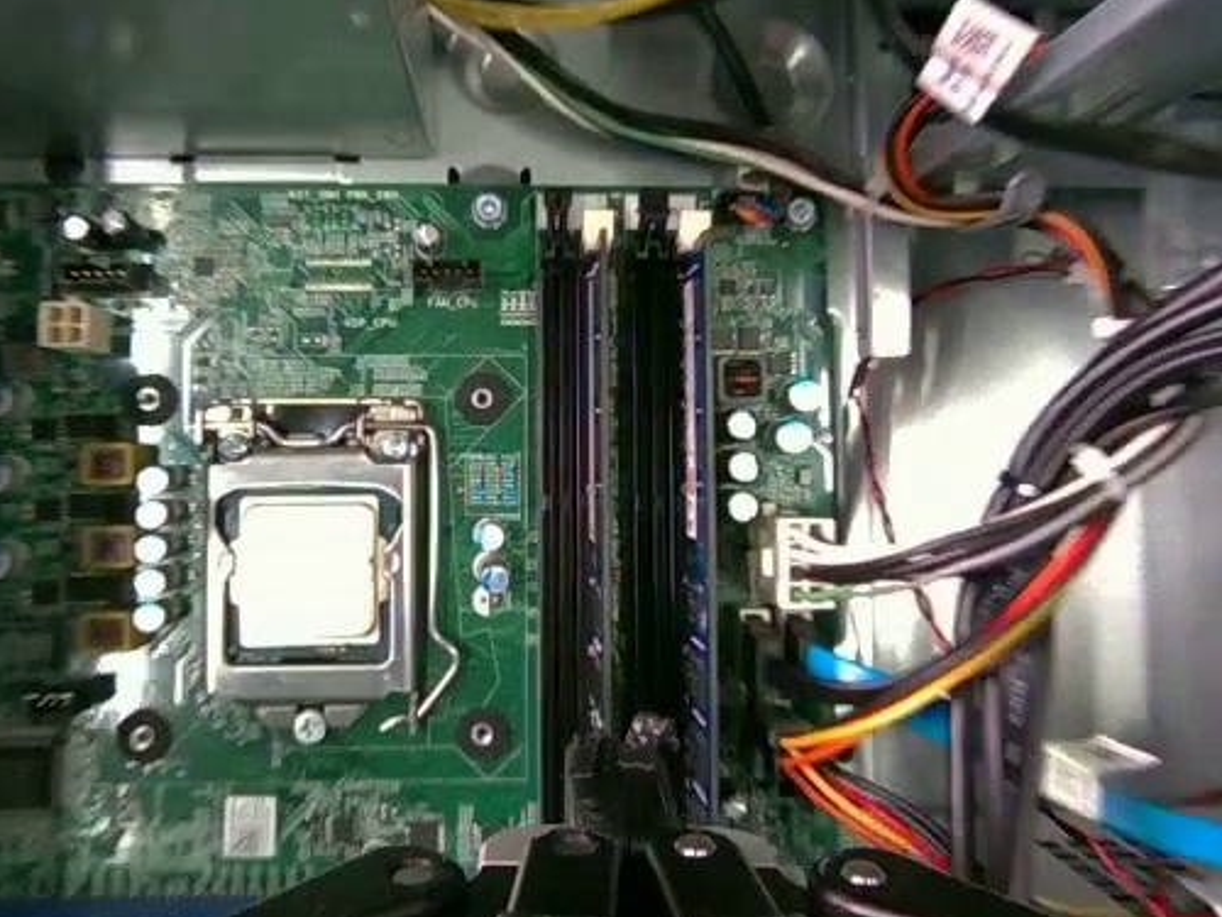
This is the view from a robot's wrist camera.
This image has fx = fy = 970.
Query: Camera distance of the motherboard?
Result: around 21.3 cm
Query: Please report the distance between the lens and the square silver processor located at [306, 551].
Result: around 21.2 cm
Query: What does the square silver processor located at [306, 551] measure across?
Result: around 3.1 cm
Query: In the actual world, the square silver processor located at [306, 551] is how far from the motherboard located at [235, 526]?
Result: around 1.7 cm
